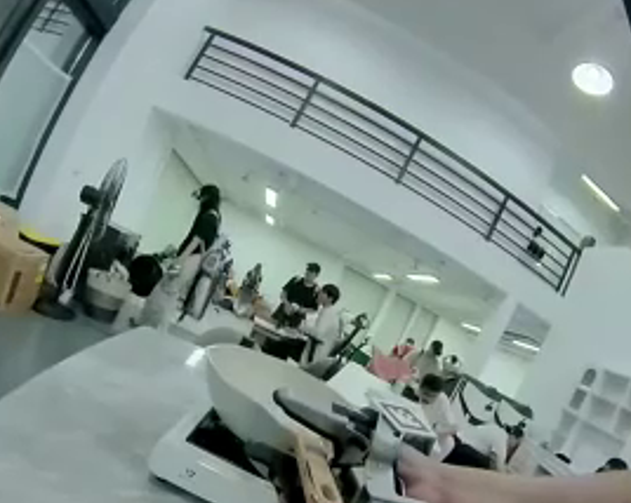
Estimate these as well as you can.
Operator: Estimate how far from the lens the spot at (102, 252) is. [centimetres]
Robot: Approximately 319.1 cm.
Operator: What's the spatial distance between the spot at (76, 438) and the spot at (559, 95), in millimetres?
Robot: About 5978 mm, straight-line.
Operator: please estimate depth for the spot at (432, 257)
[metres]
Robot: I'd estimate 4.899 m.
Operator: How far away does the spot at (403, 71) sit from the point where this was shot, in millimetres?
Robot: Its depth is about 4774 mm.
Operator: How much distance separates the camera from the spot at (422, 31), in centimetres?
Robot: About 461.2 cm.
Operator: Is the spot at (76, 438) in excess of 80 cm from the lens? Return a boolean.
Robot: False
